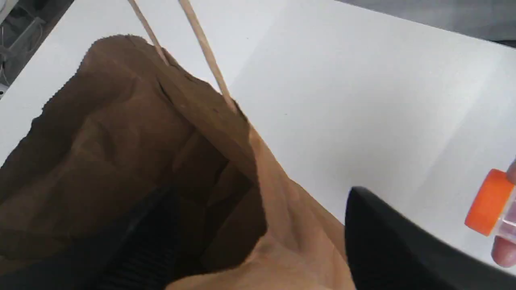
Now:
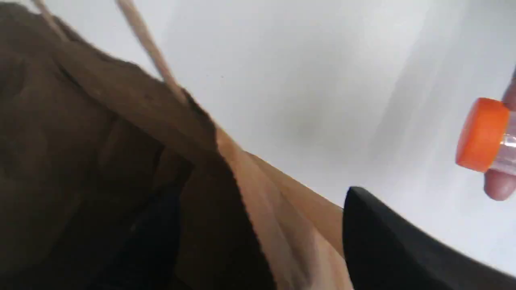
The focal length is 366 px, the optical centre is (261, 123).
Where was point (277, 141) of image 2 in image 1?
[330, 181]
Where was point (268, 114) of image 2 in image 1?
[326, 155]
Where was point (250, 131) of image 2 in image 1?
[307, 167]
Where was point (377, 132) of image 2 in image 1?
[426, 193]
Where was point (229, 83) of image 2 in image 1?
[297, 121]
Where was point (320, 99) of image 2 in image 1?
[377, 151]
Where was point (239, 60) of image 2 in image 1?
[309, 102]
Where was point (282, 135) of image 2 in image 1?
[335, 177]
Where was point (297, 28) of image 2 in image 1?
[368, 82]
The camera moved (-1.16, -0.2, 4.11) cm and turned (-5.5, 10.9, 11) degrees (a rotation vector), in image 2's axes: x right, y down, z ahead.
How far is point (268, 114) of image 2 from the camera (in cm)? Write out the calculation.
In image 1: (326, 155)
Lens distortion: small
With the camera's turn undone = (326, 155) rotated by (5.5, -10.9, -11) degrees = (257, 114)
Disparity in x = 257 − 268 = -11 px
Pixels from centre = 257 − 261 = -4 px
Depth = (focal length × move right − pixels from centre × move ahead) ÷ disparity = (366 × (-1.16) − (-4) × 4.11) ÷ (-11) = (-424.56 − (-16.44)) ÷ (-11) = -408.12 ÷ (-11) = 37.1 cm
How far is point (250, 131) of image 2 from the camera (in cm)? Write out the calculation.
In image 1: (307, 167)
Lens distortion: small
With the camera's turn undone = (307, 167) rotated by (5.5, -10.9, -11) degrees = (241, 129)
Disparity in x = 241 − 250 = -9 px, too small to triangulate
Estimated depth ≈ 38.3 cm
